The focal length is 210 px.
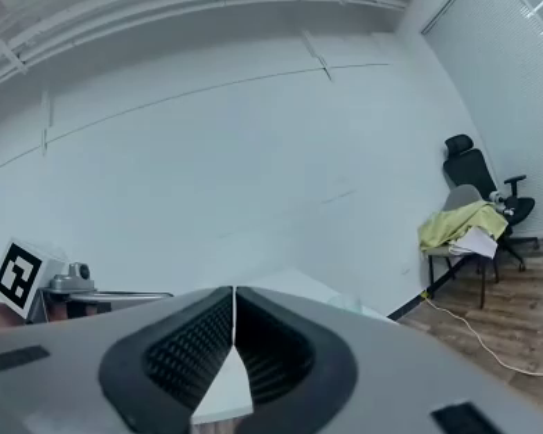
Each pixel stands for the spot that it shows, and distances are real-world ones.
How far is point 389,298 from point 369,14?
9.877 ft

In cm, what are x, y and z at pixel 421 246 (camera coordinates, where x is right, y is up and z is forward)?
(120.1, -26.7, 155.7)

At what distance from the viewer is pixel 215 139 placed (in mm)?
1279

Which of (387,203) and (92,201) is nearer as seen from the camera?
(92,201)

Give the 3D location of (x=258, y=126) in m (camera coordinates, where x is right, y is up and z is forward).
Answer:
(-0.080, 0.616, 1.347)

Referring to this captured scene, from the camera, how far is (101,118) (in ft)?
3.623

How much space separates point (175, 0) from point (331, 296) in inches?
76.11

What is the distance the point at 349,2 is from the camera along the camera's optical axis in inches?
51.51

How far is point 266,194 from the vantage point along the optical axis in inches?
52.78

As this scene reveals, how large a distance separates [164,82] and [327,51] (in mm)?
1472

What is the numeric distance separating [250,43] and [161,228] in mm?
1636

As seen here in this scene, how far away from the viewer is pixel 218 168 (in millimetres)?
1278

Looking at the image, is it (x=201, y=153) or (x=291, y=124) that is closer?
(x=201, y=153)

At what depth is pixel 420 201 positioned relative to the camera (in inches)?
63.71

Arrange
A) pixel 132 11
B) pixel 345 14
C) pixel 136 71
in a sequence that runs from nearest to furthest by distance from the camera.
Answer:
pixel 132 11 → pixel 136 71 → pixel 345 14

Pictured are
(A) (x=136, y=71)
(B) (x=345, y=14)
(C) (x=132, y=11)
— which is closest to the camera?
(C) (x=132, y=11)

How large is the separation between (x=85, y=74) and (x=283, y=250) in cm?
213.7

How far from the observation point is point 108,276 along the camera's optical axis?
109.8 centimetres

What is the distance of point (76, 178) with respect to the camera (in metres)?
1.058

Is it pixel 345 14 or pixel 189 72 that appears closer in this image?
pixel 189 72

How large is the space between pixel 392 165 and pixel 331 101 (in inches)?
27.94

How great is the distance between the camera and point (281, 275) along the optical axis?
1213 millimetres

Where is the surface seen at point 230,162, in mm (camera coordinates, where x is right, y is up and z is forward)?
(-261, 346, 1296)
